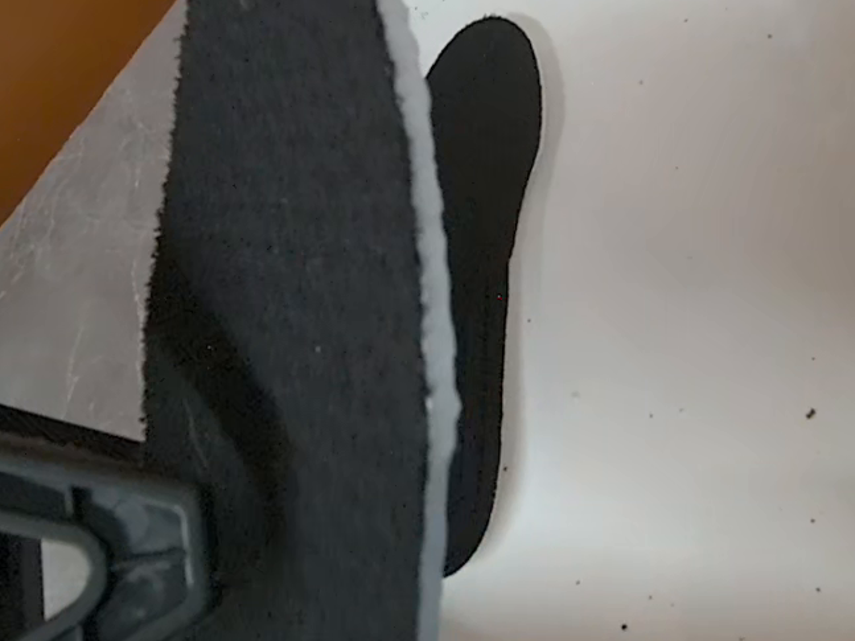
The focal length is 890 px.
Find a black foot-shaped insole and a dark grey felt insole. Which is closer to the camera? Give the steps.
Black foot-shaped insole: at (481, 82), depth ~ 40.2 cm
Dark grey felt insole: at (288, 379), depth ~ 11.7 cm
Depths: 11.7 < 40.2
Answer: dark grey felt insole
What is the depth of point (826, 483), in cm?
27.4
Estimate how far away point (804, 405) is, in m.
0.287
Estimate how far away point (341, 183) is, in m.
0.112
